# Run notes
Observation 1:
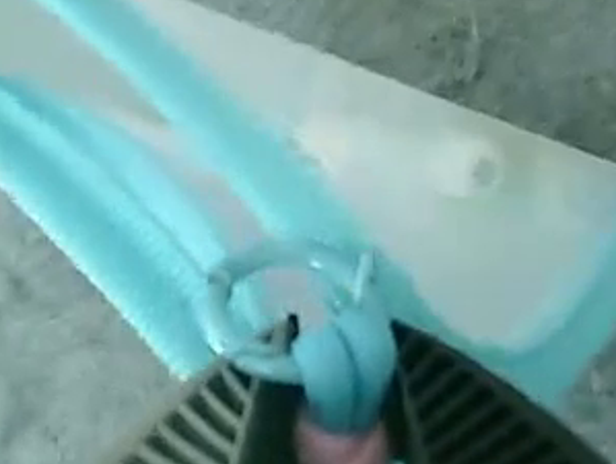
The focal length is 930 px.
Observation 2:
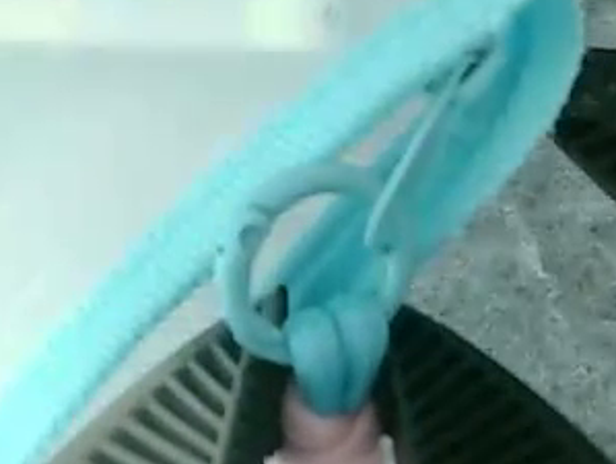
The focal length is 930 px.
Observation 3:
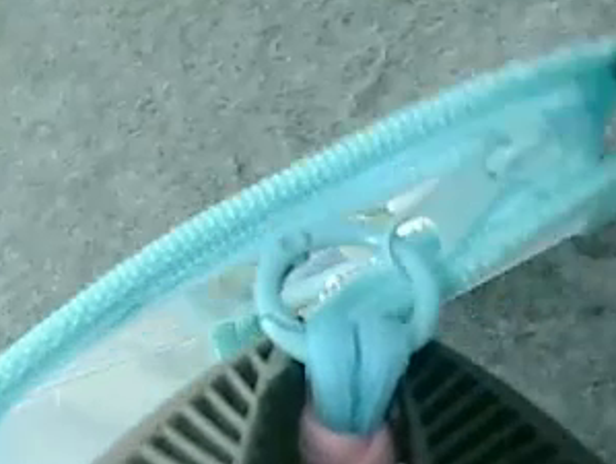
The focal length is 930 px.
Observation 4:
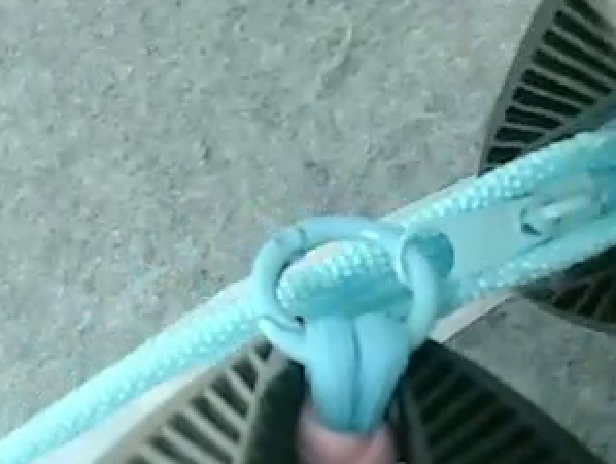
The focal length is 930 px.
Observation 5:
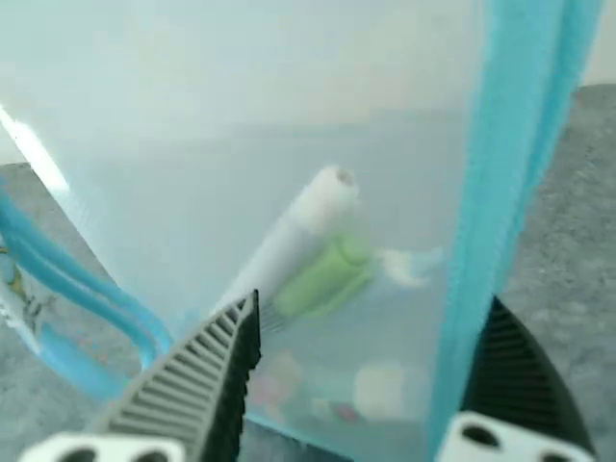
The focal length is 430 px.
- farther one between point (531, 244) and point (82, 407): point (531, 244)
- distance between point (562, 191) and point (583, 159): 47 millimeters
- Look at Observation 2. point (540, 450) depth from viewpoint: 92 millimeters
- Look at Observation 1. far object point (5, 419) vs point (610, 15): point (5, 419)
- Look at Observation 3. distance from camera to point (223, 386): 115 millimeters
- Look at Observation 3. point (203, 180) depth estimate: 361 millimeters
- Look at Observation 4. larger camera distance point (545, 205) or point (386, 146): point (386, 146)
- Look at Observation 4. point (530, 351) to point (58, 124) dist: 216 millimeters
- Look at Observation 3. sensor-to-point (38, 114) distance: 409 millimeters
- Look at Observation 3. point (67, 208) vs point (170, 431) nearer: point (170, 431)
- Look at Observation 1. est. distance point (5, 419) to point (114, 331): 50 millimeters
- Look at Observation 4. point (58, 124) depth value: 389 millimeters
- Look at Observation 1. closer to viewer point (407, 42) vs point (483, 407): point (483, 407)
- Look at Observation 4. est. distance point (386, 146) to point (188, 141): 81 millimeters
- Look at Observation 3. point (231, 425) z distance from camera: 107 millimeters
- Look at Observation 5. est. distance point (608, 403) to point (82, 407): 247 millimeters
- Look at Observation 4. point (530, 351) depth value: 280 millimeters
